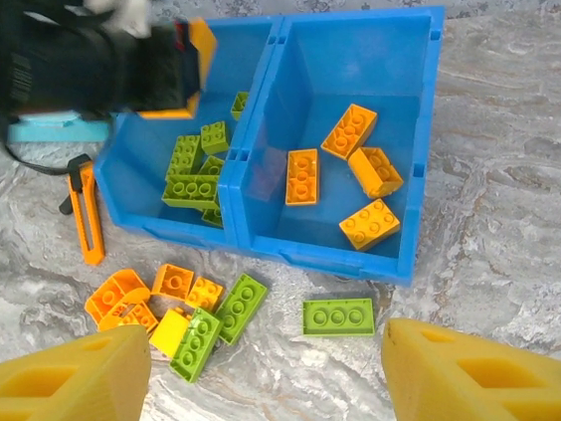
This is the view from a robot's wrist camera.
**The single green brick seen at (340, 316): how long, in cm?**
around 6.4 cm

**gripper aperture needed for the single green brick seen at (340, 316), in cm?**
Best guess: 3.2 cm.

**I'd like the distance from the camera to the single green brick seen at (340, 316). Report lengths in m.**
0.352 m from the camera.

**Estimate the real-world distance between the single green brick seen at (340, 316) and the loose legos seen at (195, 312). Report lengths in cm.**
14.0 cm

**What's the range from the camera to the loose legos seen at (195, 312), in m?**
It's roughly 0.381 m from the lens.

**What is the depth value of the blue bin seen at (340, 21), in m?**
Its depth is about 0.377 m.

